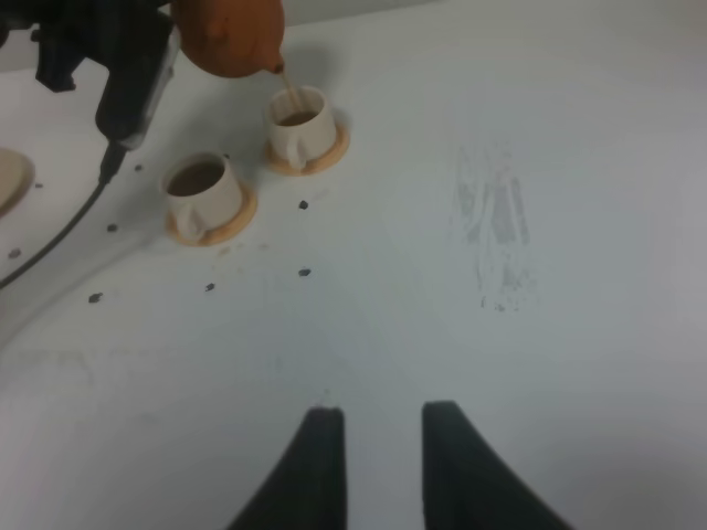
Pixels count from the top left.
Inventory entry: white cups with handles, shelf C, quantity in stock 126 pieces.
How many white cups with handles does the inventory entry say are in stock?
The entry says there are 126 pieces in stock.

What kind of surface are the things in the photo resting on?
They are resting on a pale, flat tabletop with some scuffs and dark specks on it.

Sideways, where's the small white cylindrical cups near (301, 126) compared to the fingertips, in inches?
left: 1.7

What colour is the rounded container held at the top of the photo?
Orange-brown

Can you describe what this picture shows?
A black gripper holds an orange-brown container over one of two white cups on round tan coasters, on a pale tabletop with dark specks scattered about.

What's the approach distance from the fingertips to the small white cylindrical cups near (301, 126), in inches? Leave out the unit.
16.9

